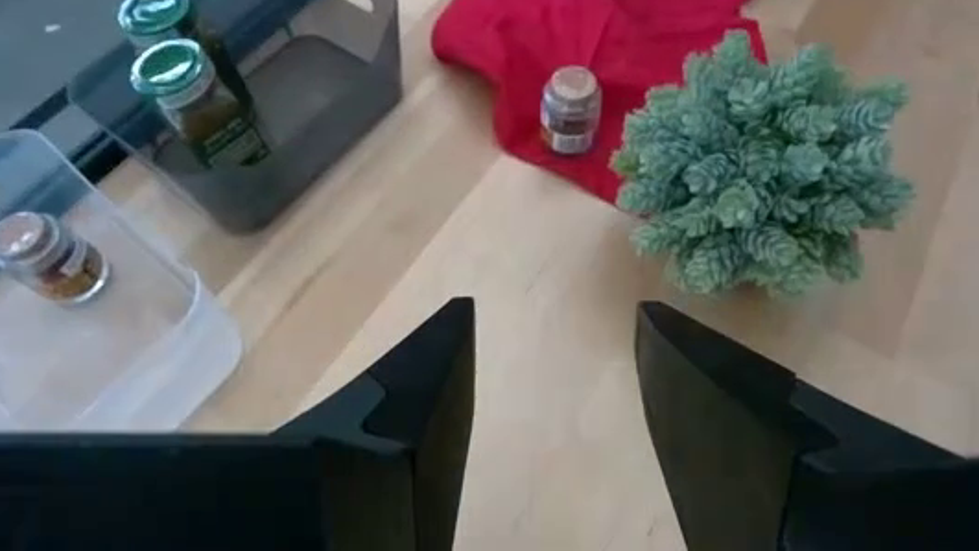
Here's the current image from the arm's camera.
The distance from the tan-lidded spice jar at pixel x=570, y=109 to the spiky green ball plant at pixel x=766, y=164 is 151 millimeters.
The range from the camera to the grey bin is 498 millimeters.
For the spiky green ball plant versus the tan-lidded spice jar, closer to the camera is the spiky green ball plant.
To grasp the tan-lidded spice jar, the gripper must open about 42 millimeters.
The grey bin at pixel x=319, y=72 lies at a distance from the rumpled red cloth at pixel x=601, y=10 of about 234 millimeters.
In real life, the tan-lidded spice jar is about 61 millimeters long.
